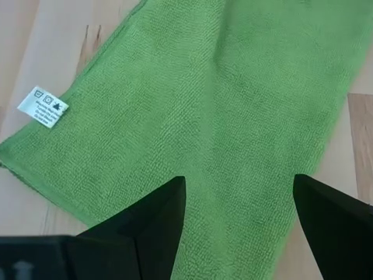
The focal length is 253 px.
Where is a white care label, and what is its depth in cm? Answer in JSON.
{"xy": [44, 107], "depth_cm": 18.3}
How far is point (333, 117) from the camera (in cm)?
19.8
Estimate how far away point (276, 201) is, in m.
0.176
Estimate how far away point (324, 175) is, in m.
0.185
